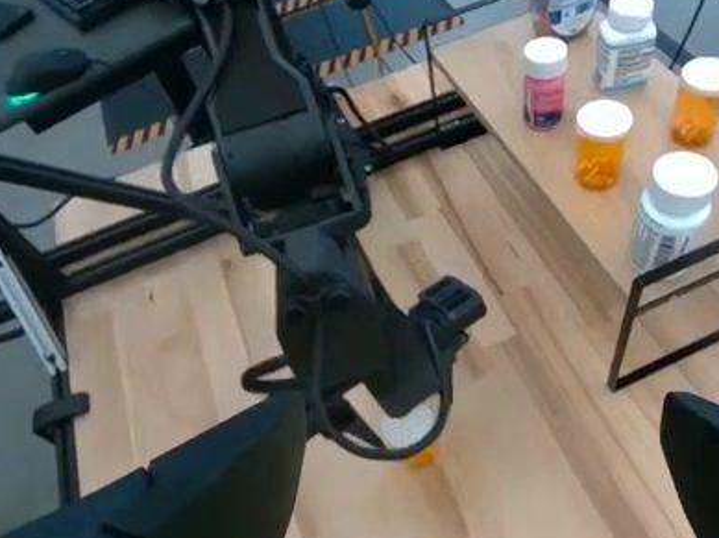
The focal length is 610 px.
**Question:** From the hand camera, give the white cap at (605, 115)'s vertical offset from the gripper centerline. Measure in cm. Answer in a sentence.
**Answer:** In the wrist camera image, the vertical offset of the white cap at (605, 115) from the gripper's pointing line is 3.1 centimetres up.

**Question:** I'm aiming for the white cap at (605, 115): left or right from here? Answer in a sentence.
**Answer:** Relative to my fingers, the white cap at (605, 115) is on my right.

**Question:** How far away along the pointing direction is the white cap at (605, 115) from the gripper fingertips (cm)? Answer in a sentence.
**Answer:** Moving straight along its axis, the tool tip reaches the level of the white cap at (605, 115) after 42.5 centimetres.

